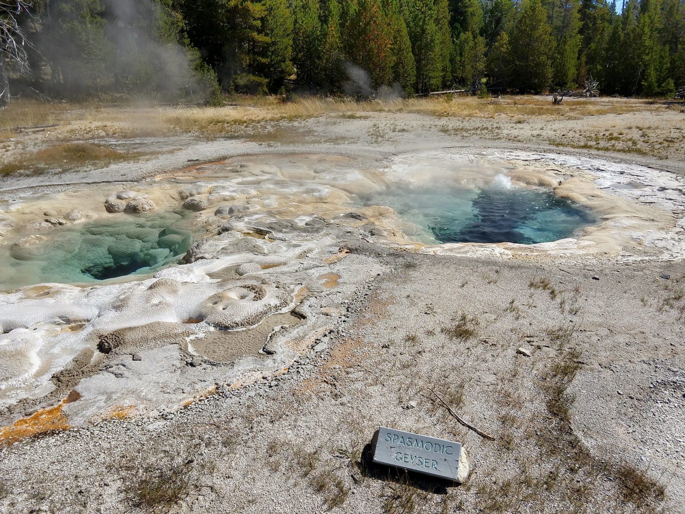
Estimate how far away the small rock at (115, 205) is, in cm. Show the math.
Edges: (104, 204), (126, 204)
Real size ≈ 41.6 cm
Apparent size = 126 - 104 = 22 px
Focal length ≈ 460 px
Depth = focal length × real size / apparent size = 460 × 41.6 / 22 = 869.8 cm
